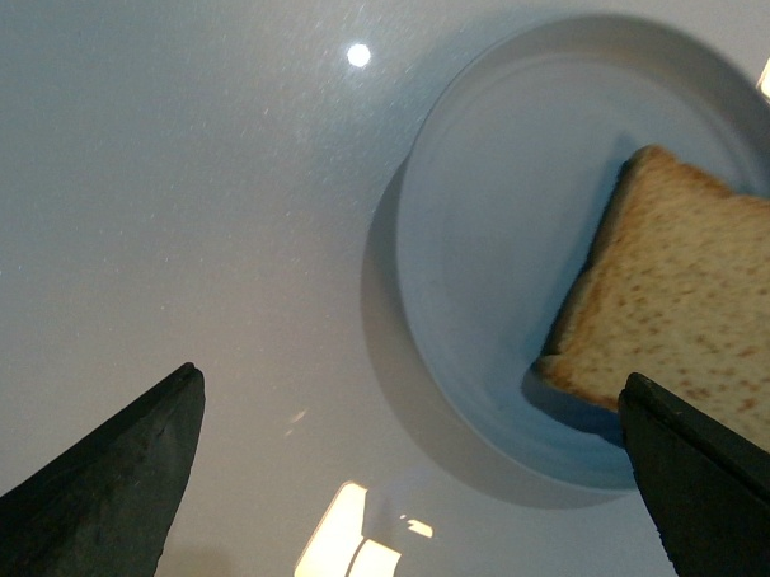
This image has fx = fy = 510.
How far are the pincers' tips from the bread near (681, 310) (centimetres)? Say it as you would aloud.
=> fifteen centimetres
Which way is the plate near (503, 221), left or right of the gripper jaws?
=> right
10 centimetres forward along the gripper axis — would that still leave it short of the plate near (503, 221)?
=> yes
